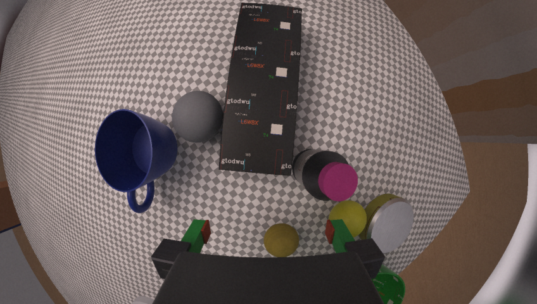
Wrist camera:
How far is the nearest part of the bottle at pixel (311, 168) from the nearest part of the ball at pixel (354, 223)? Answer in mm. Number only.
30
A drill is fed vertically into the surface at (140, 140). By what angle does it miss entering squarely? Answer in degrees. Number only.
0
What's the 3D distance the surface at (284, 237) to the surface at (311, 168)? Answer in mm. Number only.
90
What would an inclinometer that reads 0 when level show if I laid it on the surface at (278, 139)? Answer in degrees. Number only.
0
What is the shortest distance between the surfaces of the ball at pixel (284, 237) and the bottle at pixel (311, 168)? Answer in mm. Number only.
49
